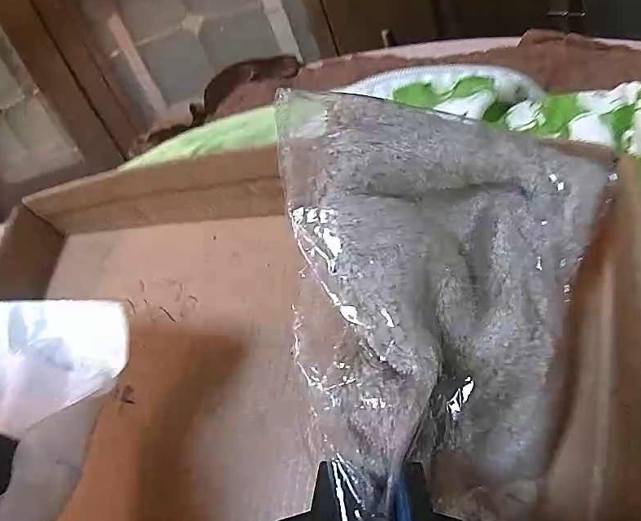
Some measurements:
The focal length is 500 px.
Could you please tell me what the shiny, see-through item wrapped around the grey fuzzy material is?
It is a clear plastic bag.
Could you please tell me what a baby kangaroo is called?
A joey
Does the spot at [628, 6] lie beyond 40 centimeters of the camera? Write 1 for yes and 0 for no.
1
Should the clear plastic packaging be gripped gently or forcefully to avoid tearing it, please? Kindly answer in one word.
Gently
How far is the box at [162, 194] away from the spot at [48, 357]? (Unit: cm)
9.1
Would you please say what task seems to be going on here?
A gripper seems to be moving a plastic-wrapped grey item into or out of a cardboard box.
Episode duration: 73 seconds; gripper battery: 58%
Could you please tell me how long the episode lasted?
The episode lasted 73 seconds.
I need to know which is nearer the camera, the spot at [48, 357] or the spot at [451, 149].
spot at [451, 149]
